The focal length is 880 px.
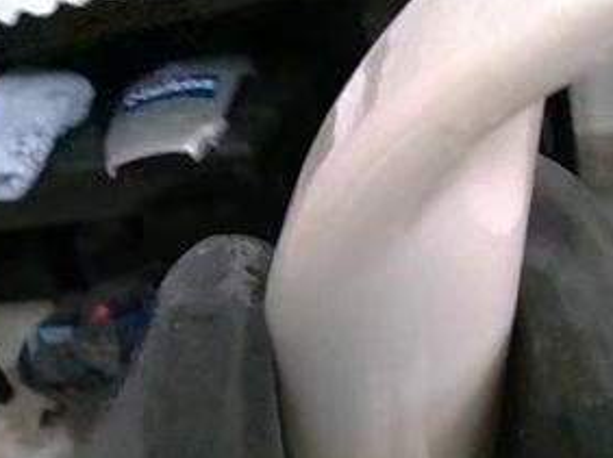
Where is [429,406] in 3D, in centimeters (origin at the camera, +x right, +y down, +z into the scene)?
(1.0, 1.4, 7.0)

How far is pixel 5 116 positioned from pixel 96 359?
0.387 m

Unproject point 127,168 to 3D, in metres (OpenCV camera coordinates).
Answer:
(-0.223, -0.077, 1.089)

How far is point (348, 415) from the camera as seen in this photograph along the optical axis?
7.3 cm

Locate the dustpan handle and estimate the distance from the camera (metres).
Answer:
[424,337], 0.066 metres

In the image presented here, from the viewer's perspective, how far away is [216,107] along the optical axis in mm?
1117

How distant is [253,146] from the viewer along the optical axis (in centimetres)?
108.0

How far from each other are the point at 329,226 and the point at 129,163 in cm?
104.6

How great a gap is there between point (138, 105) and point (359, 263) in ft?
3.703

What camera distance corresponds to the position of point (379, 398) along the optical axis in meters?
0.070

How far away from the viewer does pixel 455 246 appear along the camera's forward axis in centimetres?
6.3

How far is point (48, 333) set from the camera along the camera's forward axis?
1138 mm

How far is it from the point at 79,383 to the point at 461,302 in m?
1.038

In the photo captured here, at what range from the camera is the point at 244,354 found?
7.0 centimetres

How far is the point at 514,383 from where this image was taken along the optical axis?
0.227ft
